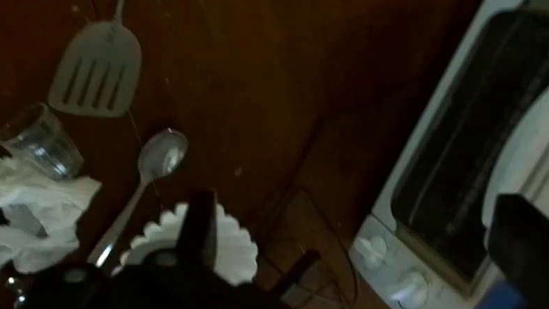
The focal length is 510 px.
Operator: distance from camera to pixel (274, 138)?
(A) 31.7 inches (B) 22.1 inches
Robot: B
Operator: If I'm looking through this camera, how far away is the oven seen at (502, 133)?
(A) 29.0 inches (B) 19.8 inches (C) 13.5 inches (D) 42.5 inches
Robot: B
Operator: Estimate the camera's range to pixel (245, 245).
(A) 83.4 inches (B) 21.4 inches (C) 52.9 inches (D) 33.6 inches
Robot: B
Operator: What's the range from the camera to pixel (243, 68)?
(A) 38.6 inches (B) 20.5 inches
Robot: B
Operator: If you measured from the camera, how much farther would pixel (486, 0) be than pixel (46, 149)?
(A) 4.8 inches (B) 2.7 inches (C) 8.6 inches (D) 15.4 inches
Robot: A
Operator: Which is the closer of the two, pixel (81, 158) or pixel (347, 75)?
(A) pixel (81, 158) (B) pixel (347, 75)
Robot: A
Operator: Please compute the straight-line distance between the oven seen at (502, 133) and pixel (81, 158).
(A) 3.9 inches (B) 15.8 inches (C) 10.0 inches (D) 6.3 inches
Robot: B
